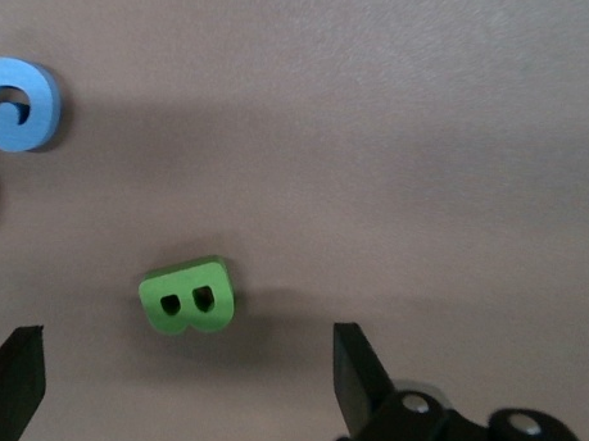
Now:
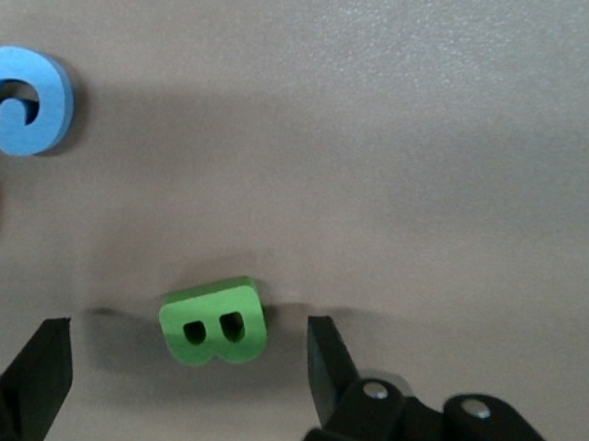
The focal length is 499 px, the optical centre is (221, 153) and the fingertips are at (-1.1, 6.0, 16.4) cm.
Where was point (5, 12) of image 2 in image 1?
out of view
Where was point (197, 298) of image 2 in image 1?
[172, 274]
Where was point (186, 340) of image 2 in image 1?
[163, 311]
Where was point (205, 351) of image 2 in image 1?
[180, 322]
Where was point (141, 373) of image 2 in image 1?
[126, 344]
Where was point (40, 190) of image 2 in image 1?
[33, 182]
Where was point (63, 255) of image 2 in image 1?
[55, 240]
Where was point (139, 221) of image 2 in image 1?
[121, 208]
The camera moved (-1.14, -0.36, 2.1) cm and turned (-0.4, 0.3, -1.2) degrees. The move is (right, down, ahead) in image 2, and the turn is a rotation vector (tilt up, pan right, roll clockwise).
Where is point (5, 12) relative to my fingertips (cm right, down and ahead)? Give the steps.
Match in image 1: out of view, so can't triangulate
Depth by eye ≈ 14.5 cm
Right of the camera = (x − centre x) × depth / focal length = (5 − 221) × 14.5 / 499 = -6.3 cm
Down from the camera = (y − centre y) × depth / focal length = (12 − 153) × 14.5 / 499 = -4.1 cm
Offset = (right, down, depth) − fingertips = (-6.3, -4.1, 14.5) − (-1.1, 6.0, 16.4) = (-5.2, -10.1, -1.9) cm
Between the fingers? no
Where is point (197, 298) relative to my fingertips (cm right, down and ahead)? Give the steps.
Match in image 1: (172, 274)
Lens distortion: small
With the camera's turn undone = (172, 274) rotated by (0.4, -0.3, 1.2) degrees = (167, 269)
Disparity in x = 167 − 197 = -30 px
Pixels from centre = 167 − 221 = -54 px
Depth = (focal length × move right − pixels from centre × move ahead) / disparity = (499 × (-1.14) − (-54) × 2.1) / (-30) = (-568.86 − (-113.4)) / (-30) = -455.46 / (-30) = 15.2 cm
Right of the camera = (x − centre x) × depth / focal length = (197 − 221) × 15.2 / 499 = -0.7 cm
Down from the camera = (y − centre y) × depth / focal length = (298 − 153) × 15.2 / 499 = 4.4 cm
Offset = (right, down, depth) − fingertips = (-0.7, 4.4, 15.2) − (-1.1, 6.0, 16.4) = (0.4, -1.6, -1.2) cm
Between the fingers? maybe
